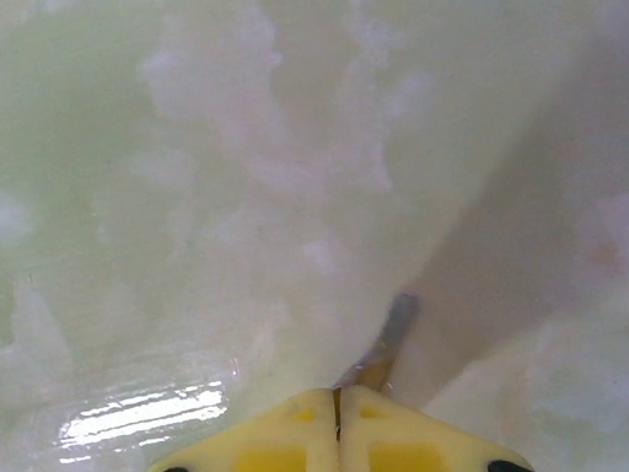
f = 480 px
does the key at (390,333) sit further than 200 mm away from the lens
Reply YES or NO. NO
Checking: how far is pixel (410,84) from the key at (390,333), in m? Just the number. 0.049
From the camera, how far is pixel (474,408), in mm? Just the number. 97
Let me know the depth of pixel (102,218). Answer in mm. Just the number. 99
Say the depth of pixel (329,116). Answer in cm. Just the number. 9.3
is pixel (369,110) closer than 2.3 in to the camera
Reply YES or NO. NO
